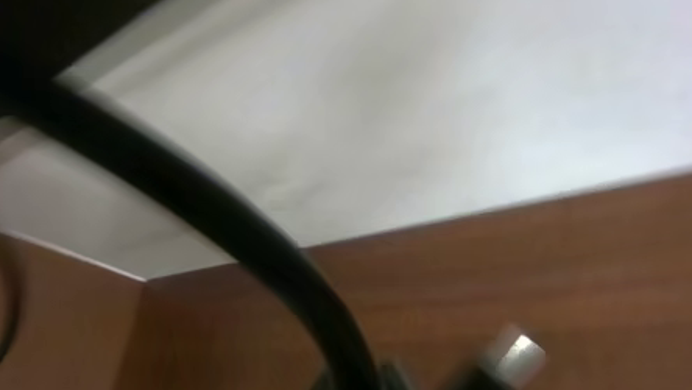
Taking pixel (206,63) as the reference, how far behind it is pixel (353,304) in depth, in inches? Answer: 9.0
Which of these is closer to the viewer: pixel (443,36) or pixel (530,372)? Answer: pixel (443,36)
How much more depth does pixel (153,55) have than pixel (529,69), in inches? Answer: 2.6
